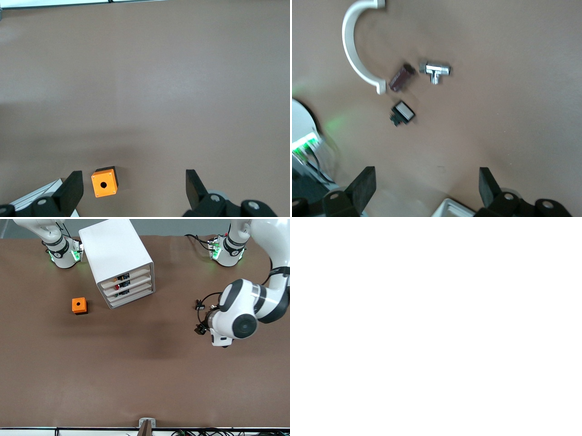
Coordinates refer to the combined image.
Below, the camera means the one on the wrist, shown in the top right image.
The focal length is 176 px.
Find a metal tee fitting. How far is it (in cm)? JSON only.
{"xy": [436, 70], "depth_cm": 32.7}
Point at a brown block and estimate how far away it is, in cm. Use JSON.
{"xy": [401, 77], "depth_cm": 35.1}
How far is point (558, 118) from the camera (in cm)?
31.0
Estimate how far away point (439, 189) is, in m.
0.507
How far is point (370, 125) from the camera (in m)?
0.482
